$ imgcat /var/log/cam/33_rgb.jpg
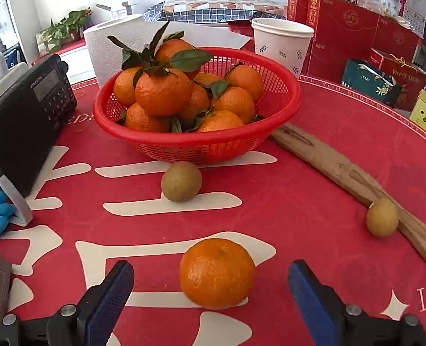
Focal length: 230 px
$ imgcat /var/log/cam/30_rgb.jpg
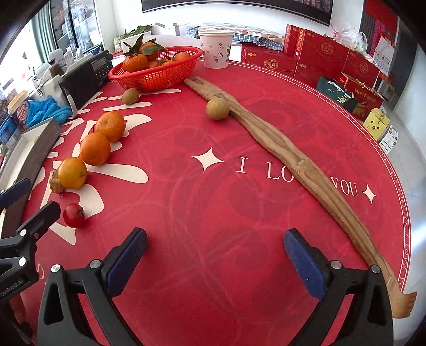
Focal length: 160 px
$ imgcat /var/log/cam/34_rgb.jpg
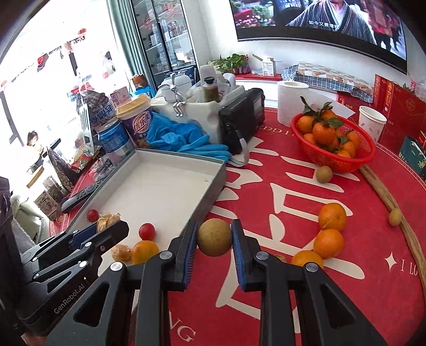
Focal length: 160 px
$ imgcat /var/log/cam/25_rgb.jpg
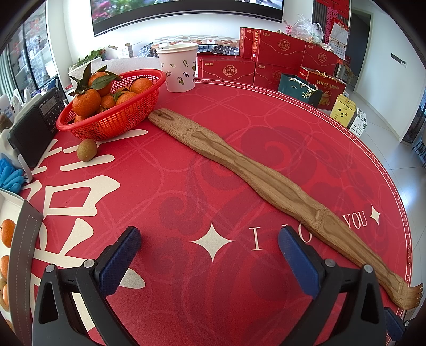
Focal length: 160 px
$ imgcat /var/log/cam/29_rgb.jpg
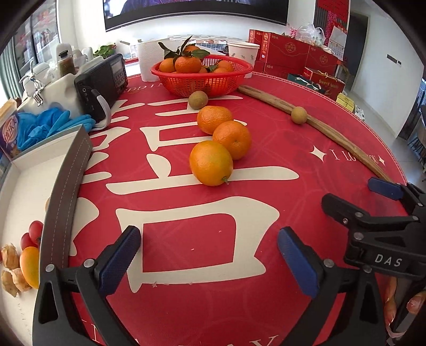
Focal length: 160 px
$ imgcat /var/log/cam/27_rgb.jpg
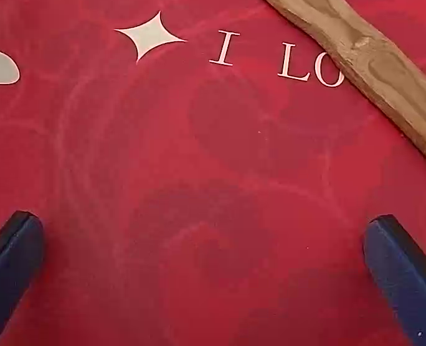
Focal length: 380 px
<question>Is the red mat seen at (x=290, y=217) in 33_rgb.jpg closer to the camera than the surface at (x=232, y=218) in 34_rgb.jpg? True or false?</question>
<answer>true</answer>
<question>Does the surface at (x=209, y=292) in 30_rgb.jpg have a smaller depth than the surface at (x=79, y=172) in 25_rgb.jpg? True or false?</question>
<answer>true</answer>
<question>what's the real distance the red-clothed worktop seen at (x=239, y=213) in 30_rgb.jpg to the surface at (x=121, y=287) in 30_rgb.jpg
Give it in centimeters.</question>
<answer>9.7</answer>
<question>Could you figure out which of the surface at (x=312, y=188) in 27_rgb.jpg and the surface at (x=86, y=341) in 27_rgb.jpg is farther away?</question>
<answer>surface at (x=312, y=188) in 27_rgb.jpg</answer>
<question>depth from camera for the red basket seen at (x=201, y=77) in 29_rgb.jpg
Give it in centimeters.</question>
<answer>18.0</answer>
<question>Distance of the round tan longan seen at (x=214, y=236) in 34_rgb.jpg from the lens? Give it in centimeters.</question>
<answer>10.3</answer>
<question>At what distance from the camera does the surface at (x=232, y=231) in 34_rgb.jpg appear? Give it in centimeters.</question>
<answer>10.6</answer>
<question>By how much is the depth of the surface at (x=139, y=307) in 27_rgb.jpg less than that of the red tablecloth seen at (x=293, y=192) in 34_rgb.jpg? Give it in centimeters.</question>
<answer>10.8</answer>
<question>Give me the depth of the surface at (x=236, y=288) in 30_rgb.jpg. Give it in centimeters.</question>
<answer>9.4</answer>
